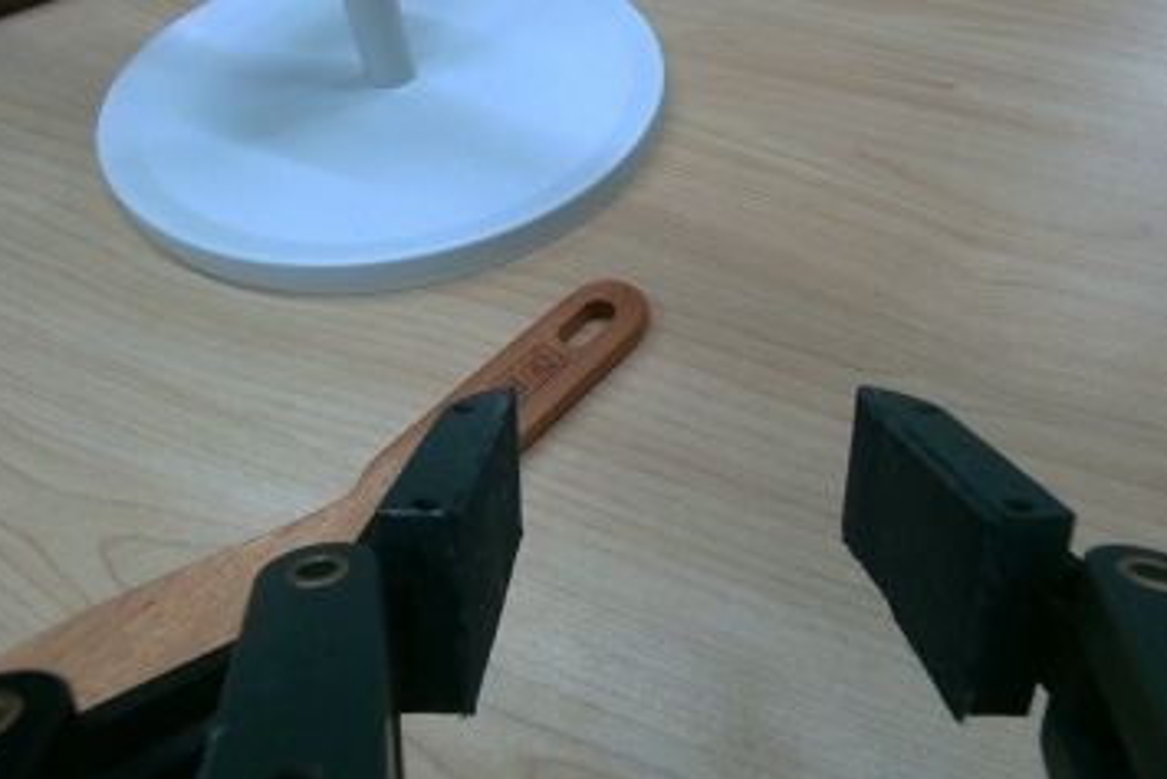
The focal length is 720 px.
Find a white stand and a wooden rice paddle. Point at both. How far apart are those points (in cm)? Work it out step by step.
White stand: pixel (369, 149), depth ≈ 24.5 cm
Wooden rice paddle: pixel (172, 619), depth ≈ 15.5 cm
Difference across the image ≈ 13.4 cm
Depth difference = 24.5 − 15.5 = 9.0 cm
Total distance = √(difference across the image² + depth difference²) = √(13.4² + 9.0²) = 16.1 cm
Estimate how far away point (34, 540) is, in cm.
17.3
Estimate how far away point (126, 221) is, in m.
0.24
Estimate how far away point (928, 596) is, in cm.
8.1
